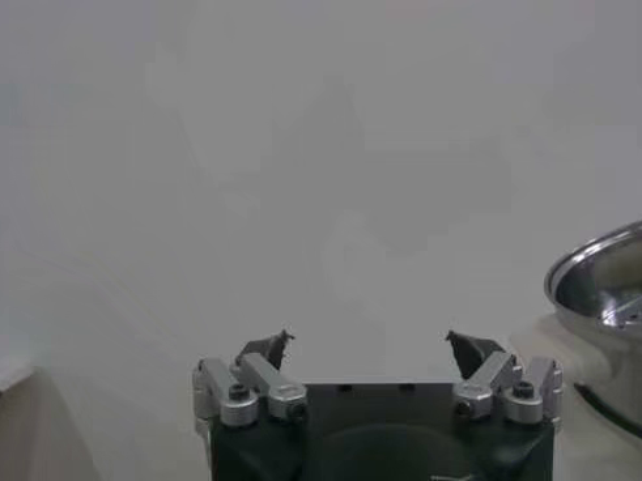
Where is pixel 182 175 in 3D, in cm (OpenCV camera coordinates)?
(-18.7, -8.8, 59.5)

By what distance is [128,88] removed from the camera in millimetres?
581

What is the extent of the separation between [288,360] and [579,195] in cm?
46.7

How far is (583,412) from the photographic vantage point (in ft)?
0.968

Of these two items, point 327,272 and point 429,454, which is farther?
point 327,272

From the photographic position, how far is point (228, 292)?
2.032 feet

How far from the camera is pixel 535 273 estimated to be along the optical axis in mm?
584

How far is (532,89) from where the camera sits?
0.538m

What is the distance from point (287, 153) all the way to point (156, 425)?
1.488 feet

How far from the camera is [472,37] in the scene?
53.3 centimetres

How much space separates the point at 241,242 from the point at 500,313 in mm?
379

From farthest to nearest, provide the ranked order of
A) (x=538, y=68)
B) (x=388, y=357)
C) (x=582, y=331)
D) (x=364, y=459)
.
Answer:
(x=388, y=357) > (x=538, y=68) > (x=582, y=331) > (x=364, y=459)

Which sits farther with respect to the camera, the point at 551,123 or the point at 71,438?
the point at 71,438

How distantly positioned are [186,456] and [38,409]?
0.231 meters

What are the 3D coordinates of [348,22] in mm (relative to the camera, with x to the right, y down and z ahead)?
(35, -276, 544)

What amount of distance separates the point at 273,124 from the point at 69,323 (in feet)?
1.350

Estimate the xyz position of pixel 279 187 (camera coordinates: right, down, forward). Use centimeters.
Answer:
(-5.6, -7.1, 58.8)

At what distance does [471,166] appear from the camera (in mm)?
563

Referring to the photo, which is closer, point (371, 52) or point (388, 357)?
point (371, 52)

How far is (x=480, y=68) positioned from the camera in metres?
0.539

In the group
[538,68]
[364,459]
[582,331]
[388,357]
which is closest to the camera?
[364,459]

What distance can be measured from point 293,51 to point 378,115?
136mm

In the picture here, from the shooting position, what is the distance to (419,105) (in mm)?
555
